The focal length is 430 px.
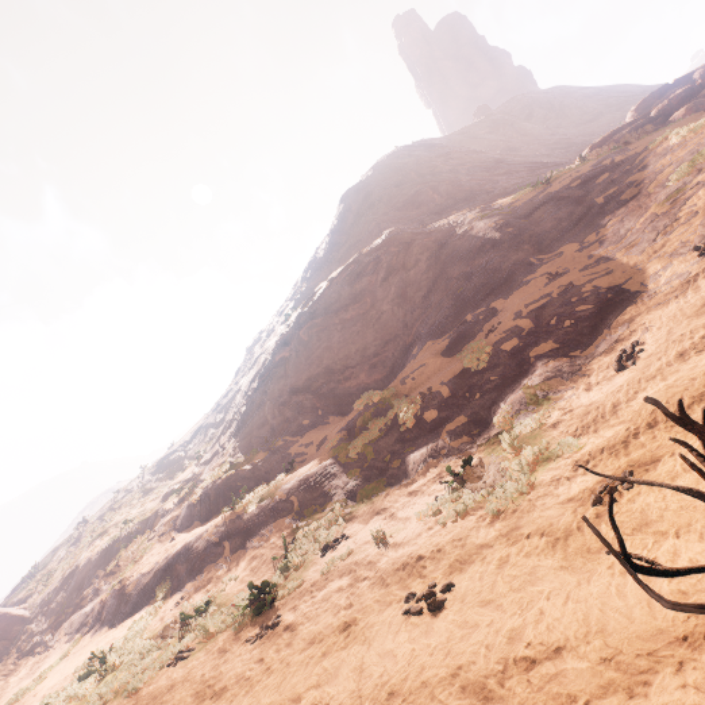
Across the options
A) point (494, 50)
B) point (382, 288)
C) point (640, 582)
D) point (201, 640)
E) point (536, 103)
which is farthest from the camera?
point (494, 50)

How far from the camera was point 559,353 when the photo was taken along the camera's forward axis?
10.5 metres

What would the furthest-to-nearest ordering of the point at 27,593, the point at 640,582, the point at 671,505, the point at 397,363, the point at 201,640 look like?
1. the point at 27,593
2. the point at 397,363
3. the point at 201,640
4. the point at 671,505
5. the point at 640,582

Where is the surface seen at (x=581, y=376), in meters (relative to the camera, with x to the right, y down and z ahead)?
(5.16, 0.53, 9.42)

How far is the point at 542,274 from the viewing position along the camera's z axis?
46.4ft

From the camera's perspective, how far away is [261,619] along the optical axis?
909 cm

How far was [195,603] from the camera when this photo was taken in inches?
526

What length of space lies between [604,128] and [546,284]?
1912 inches

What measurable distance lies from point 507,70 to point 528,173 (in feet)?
202

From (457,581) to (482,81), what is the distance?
91214 millimetres

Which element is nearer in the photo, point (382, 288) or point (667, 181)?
point (667, 181)

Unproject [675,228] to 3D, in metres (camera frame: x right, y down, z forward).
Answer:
(8.34, -3.18, 10.63)

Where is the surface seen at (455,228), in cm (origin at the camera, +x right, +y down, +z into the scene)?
(527, -625, 2156)

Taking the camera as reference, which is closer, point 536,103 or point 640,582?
point 640,582

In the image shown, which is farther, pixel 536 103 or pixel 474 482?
pixel 536 103

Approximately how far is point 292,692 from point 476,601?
276 centimetres

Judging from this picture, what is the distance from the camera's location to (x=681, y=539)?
3.95 metres

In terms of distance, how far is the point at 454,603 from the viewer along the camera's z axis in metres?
5.33

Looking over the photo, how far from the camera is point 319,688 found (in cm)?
542

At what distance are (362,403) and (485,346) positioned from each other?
17.5ft

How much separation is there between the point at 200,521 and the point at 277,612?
38.6 feet

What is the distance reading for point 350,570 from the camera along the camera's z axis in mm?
8620

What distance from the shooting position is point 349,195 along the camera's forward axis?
41.3 m
